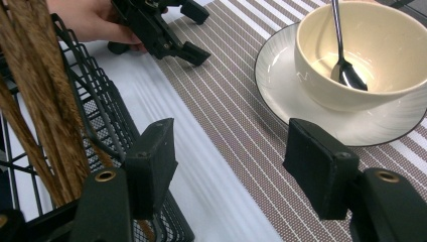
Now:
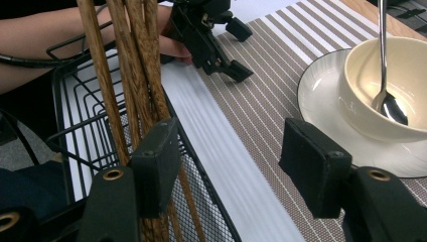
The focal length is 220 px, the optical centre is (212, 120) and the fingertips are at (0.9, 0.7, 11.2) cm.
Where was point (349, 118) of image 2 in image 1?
[311, 92]
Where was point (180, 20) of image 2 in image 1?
[122, 2]
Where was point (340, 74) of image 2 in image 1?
[293, 43]
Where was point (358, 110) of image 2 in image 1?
[318, 83]
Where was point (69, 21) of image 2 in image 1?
out of view
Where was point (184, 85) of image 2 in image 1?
[141, 74]
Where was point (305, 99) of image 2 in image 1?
[265, 76]
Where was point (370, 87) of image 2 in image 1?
[329, 57]
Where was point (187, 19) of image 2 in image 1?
[128, 0]
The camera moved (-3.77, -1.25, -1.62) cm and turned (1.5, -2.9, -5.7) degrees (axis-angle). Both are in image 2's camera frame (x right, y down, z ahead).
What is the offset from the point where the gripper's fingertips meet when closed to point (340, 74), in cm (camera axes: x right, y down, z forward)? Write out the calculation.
Match in image 1: (293, 43)
Lens distortion: small
Corrected for the turn = (293, 43) rotated by (-1.5, 2.9, 5.7) degrees = (312, 57)
Parallax in x = 312 - 340 = -28 px
Pixels from centre = 312 - 212 = 100 px
Depth = (focal length × move right - pixels from centre × move ahead) / parallax = (220 × (-3.77) - 100 × (-1.62)) / (-28) = (-829.4 - (-162)) / (-28) = -667.4 / (-28) = 23.8 cm
Right of the camera ≈ 14.0 cm
Down from the camera ≈ -5.1 cm
From the fingertips = (right, down, depth) - fingertips = (14.0, -5.1, 23.8) - (0.9, 0.7, 11.2) = (13.1, -5.8, 12.6) cm
Between the fingers? no
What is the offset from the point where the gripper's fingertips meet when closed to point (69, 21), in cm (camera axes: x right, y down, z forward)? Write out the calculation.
Match in image 1: out of view, so can't triangulate
Depth by eye ≈ 26.2 cm
Right of the camera ≈ -17.2 cm
Down from the camera ≈ -12.0 cm
From the fingertips = (right, down, depth) - fingertips = (-17.2, -12.0, 26.2) - (0.9, 0.7, 11.2) = (-18.1, -12.7, 15.0) cm
Between the fingers? no
